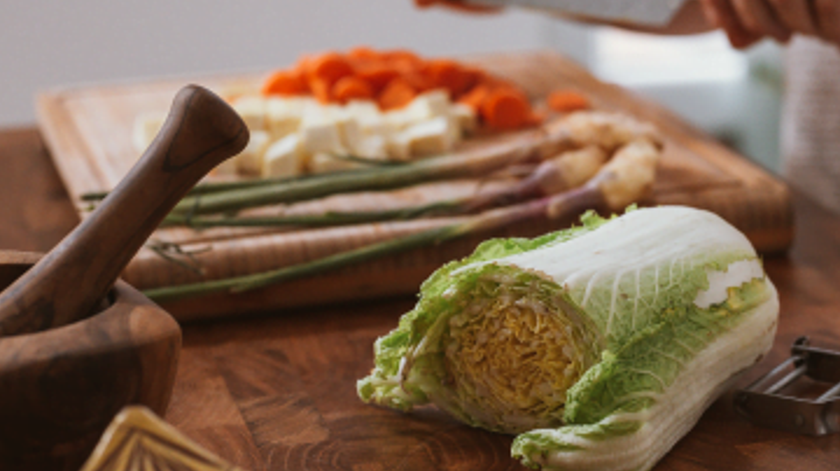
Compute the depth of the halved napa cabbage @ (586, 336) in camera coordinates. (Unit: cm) 77.1 cm.
